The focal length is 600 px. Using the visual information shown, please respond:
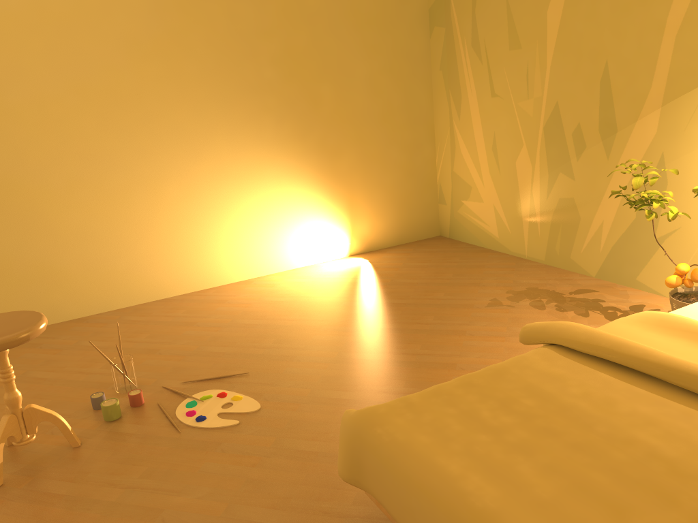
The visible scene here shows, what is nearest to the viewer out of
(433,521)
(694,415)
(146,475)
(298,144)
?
(433,521)

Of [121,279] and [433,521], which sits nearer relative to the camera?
[433,521]

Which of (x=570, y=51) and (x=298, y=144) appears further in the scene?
(x=298, y=144)

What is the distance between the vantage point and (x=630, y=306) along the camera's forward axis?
10.7ft

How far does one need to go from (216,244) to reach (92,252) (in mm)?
808

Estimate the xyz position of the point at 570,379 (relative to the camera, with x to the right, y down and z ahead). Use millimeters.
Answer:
(619, 331, 1691)

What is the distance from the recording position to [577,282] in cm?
372

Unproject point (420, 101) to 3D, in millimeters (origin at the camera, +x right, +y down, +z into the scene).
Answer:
(565, -1274, 4798)

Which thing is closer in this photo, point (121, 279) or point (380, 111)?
point (121, 279)

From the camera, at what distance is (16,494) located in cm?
213

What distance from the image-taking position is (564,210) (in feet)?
12.7

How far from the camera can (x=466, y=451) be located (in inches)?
55.7

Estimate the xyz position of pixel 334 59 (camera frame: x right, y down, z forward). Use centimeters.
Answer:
(-11, -147, 439)

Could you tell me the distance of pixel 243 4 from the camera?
4.01 meters

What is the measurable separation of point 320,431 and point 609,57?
258 centimetres

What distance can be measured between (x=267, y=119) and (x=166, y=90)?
0.71 metres

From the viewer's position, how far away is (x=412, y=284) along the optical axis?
3.95 m

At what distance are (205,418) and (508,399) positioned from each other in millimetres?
1379

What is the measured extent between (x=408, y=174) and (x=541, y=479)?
3.78 m

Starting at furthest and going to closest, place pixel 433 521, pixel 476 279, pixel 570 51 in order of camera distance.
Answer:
1. pixel 476 279
2. pixel 570 51
3. pixel 433 521

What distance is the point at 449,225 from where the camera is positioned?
197 inches

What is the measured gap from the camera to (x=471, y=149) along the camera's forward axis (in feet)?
15.0

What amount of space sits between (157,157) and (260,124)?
2.46 feet
